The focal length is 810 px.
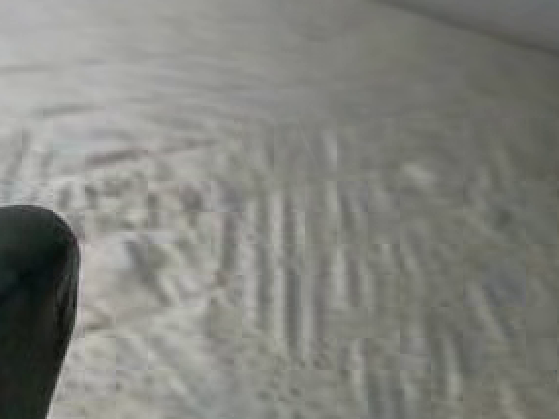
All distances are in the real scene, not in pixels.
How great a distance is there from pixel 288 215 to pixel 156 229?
5.72 inches

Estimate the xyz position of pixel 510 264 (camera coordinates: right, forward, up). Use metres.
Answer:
(0.247, 0.854, -0.059)

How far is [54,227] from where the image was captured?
9.3 centimetres

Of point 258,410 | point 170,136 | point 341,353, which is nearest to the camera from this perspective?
point 258,410

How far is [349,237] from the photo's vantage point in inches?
31.39

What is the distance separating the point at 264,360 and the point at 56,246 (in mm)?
534

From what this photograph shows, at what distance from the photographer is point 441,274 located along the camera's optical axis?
794mm

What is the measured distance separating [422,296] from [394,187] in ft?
0.622

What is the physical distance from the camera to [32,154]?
74.1 centimetres

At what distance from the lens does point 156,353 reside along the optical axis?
58.5cm

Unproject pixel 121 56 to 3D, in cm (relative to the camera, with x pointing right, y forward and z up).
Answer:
(-19.0, 96.3, 18.4)

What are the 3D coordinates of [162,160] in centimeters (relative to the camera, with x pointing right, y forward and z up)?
(-11.6, 80.1, 4.9)

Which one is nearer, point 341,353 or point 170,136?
point 341,353

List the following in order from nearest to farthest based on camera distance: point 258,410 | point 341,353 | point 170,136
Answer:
point 258,410
point 341,353
point 170,136

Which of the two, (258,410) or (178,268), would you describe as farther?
(178,268)

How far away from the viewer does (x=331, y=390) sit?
610mm

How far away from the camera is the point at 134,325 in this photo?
0.602 m

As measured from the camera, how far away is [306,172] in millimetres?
875

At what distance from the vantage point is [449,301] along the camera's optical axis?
760 millimetres

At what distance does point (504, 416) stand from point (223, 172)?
35.9cm

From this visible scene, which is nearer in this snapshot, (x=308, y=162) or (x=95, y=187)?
(x=95, y=187)

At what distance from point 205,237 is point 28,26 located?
404mm

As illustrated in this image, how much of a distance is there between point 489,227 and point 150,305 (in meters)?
0.446
